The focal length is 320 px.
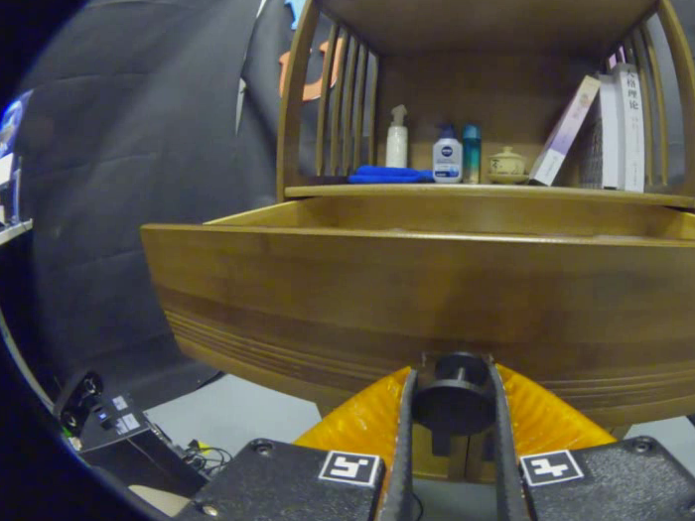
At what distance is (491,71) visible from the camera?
1.740ft

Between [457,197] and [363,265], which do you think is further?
[457,197]

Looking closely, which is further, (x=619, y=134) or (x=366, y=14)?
(x=366, y=14)

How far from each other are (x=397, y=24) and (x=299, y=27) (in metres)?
0.21

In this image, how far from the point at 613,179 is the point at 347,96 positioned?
0.52 meters

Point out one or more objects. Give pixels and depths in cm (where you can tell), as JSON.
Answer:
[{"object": "small tan lidded ceramic jar", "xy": [506, 165], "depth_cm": 51.1}, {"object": "dark blue cap", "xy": [448, 132], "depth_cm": 58.5}, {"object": "white spray bottle", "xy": [397, 138], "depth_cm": 63.1}, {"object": "round dark knob", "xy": [455, 398]}]

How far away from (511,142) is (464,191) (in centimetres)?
36.8

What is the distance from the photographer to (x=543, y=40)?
39.6 centimetres

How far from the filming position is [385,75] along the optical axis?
0.64 meters

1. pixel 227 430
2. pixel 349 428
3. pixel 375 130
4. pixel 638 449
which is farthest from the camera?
pixel 227 430

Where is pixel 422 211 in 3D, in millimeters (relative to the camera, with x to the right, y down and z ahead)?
(92, -69, 385)

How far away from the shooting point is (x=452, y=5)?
35.1cm

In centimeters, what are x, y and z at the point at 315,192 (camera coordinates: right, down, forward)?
(-4.6, -10.0, 41.2)

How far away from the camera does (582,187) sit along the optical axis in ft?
1.58

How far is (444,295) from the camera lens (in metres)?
0.13

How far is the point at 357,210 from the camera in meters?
0.43

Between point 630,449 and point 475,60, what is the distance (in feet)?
2.57

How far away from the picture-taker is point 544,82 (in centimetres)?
48.3
